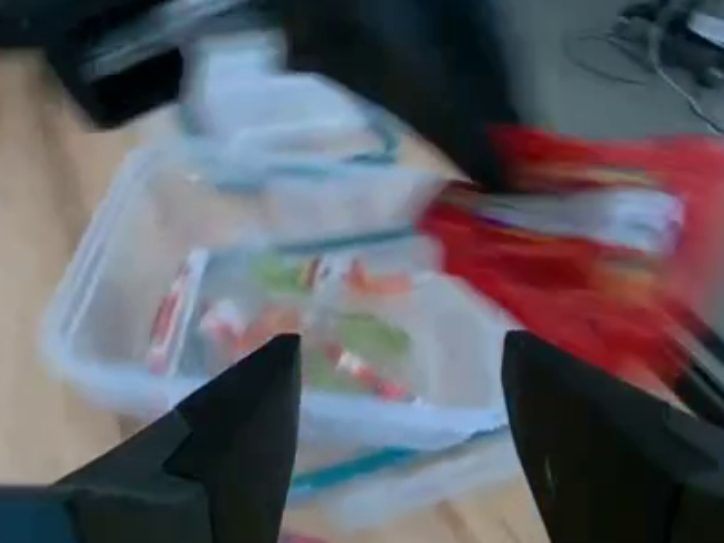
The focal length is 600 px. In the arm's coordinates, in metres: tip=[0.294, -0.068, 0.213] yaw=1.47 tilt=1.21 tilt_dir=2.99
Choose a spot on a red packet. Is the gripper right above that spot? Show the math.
Red packet: at (593, 248)
Where the gripper would land: below the image
Error right in the image ≈ 0.048 m
Error up in the image ≈ 0.038 m
Image right, in the arm's axes = (cos(yaw), sin(yaw)) = (cos(1.47), sin(1.47)) = (0.101, 0.995)
Image up, in the arm's axes = (-sin(yaw), cos(yaw)) = (-0.995, 0.101)
Move = error right * image right + error up * image up = 0.048 * (0.101, 0.995) + 0.038 * (-0.995, 0.101) = (-0.033, 0.052) m
New position = tip + move = (0.294, -0.068) + (-0.033, 0.052) = (0.261, -0.016) m
Length of the move = sqrt((-0.033)^2 + 0.052^2) = 0.062 m
Lined up (within 0.02 m)? 0.062 >= 0.02, so no
